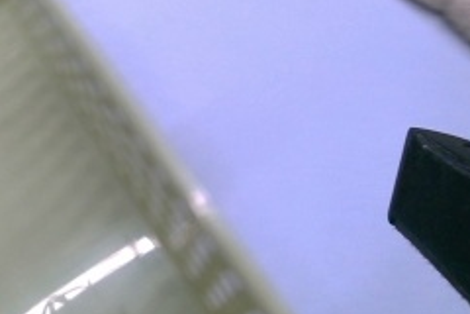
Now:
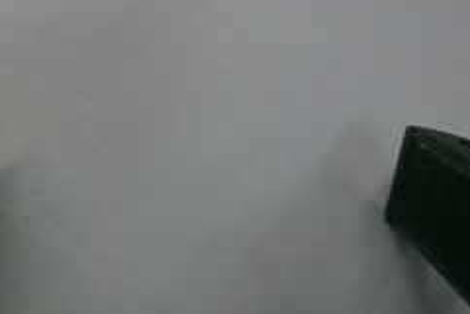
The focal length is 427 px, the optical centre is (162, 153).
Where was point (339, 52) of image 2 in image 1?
out of view
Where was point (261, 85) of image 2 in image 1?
out of view
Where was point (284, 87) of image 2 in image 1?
out of view
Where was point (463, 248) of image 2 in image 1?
on the gripper
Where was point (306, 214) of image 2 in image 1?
out of view
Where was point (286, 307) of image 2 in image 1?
out of view
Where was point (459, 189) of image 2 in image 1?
on the gripper
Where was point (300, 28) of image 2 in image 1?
out of view
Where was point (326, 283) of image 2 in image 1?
out of view
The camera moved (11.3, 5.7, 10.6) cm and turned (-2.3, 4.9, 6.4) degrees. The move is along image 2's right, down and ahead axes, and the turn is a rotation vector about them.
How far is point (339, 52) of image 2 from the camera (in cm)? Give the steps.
Same point in image 1: out of view, so can't triangulate
Depth by eye ≈ 12.0 cm
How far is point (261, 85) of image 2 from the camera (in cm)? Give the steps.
Same point in image 1: out of view, so can't triangulate
Depth by eye ≈ 11.4 cm
